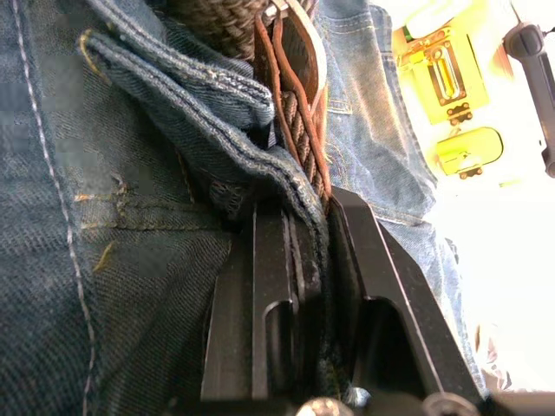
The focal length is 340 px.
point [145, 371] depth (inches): 2.9
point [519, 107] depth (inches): 17.5
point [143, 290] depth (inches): 3.1
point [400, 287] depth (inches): 2.4
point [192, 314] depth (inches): 3.3
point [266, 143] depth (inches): 3.1
